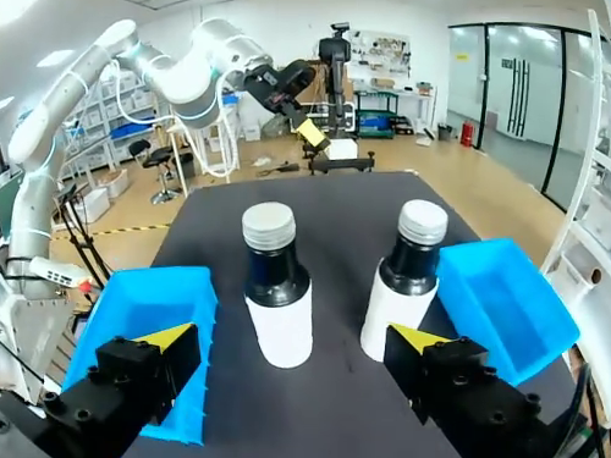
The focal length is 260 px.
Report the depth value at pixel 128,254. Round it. About 63 inches.
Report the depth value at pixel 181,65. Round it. About 15 inches.
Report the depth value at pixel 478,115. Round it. About 129 inches.
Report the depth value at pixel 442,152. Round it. About 124 inches.
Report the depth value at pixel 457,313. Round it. About 12 inches.
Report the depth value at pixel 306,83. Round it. About 16 inches.
